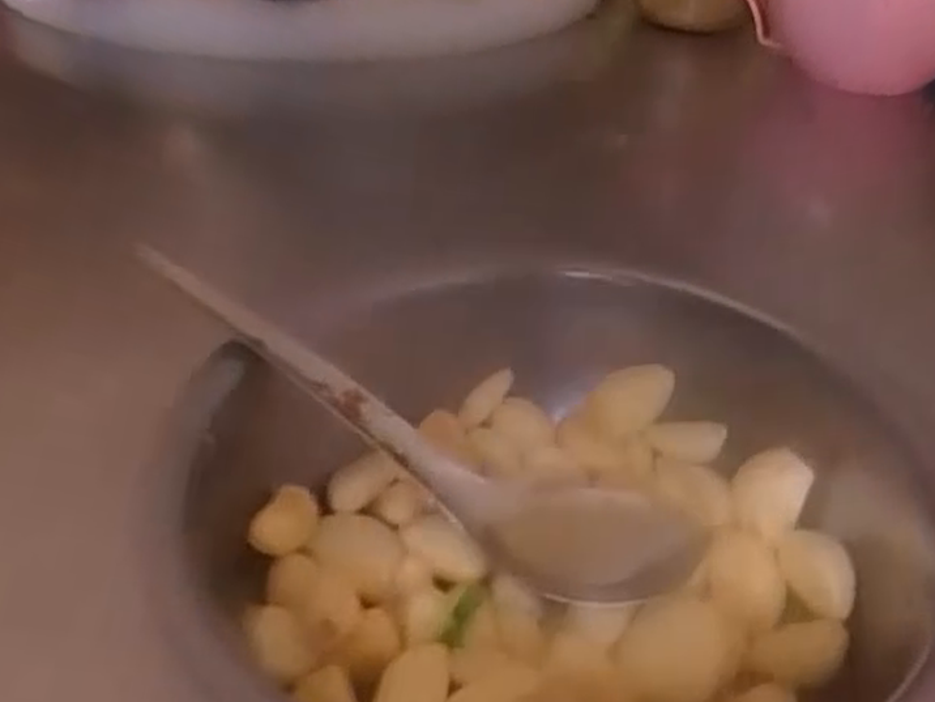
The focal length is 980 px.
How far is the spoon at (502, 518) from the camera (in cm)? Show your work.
Edges: (138, 255), (707, 540)
Physical span parallel to the image plane ~ 16.5 cm
Span in the image = sqrt((707 - 138)**2 + (540 - 255)**2) = 636 px
Depth = focal length * physical span / span in the image = 980 * 16.5 / 636 = 25.4 cm
